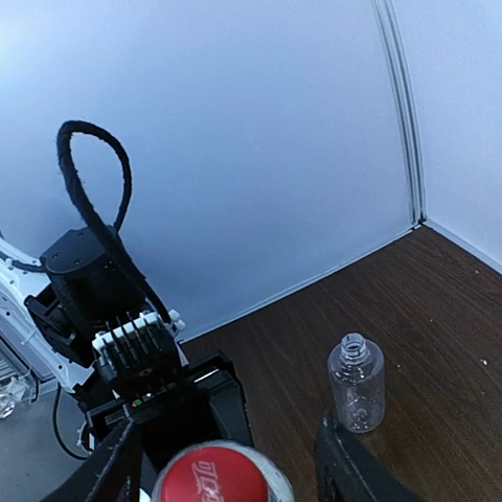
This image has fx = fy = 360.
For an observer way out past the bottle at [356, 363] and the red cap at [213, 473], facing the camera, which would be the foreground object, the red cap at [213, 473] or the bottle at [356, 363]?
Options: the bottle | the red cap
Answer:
the bottle
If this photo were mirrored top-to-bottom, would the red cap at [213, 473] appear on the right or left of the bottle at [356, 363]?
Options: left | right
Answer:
left
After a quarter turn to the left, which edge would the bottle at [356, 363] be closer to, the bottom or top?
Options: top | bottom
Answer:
top
